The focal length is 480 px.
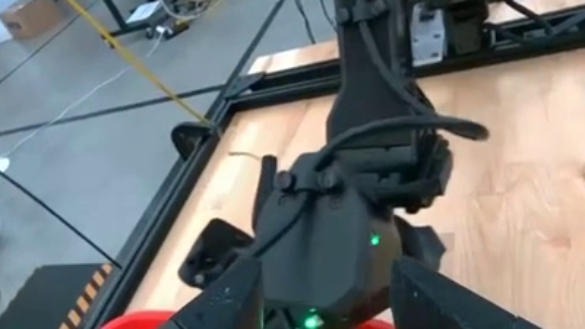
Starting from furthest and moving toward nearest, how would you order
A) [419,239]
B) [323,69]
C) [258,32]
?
[258,32]
[323,69]
[419,239]

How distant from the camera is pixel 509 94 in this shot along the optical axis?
58.2cm

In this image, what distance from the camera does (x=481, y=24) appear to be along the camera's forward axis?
0.623 metres

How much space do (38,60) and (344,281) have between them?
6.363 m

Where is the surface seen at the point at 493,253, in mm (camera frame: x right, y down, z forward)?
(179, 80, 417)

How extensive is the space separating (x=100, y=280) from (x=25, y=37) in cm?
546.4

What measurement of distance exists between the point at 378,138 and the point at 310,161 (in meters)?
0.048

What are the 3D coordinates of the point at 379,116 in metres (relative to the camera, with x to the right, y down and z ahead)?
(0.054, -0.029, 0.297)

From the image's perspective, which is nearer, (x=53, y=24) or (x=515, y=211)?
(x=515, y=211)

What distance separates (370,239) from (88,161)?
335.7 centimetres

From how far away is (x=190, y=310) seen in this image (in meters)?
0.075

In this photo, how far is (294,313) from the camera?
23.4 centimetres

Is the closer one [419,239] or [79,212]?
[419,239]

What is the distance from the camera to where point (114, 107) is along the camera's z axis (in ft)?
12.549

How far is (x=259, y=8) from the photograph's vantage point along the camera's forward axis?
172.97 inches

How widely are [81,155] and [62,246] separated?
3.162ft

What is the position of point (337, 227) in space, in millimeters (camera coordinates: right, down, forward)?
(22, 32, 236)

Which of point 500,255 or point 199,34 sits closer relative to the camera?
point 500,255

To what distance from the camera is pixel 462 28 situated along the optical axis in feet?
2.072

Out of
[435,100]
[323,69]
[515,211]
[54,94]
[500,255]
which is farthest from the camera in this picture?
[54,94]

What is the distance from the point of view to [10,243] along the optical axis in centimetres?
284.8

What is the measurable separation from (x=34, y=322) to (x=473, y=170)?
2287 millimetres

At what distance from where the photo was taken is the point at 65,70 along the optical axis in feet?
16.976
